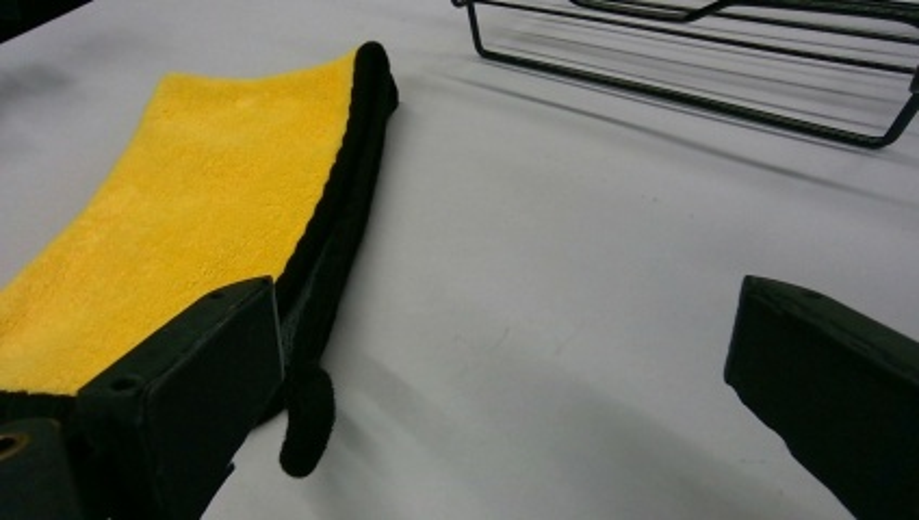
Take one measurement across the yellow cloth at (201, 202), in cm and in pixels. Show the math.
Physical size ~ 18.6 cm
Opposite edges: (57, 393), (301, 72)
Apparent size = sqrt((301 - 57)**2 + (393 - 72)**2) = 403 px
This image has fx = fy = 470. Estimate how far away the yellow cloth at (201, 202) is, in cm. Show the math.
Distance from the camera = focal length * physical size / apparent size = 470 * 18.6 / 403 = 21.7 cm
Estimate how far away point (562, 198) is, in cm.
19.4
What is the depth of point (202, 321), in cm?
7.2
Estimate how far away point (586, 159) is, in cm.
20.6
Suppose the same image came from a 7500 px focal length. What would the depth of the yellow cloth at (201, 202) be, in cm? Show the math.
Distance from the camera = focal length * physical size / apparent size = 7500 * 18.6 / 403 = 346.2 cm
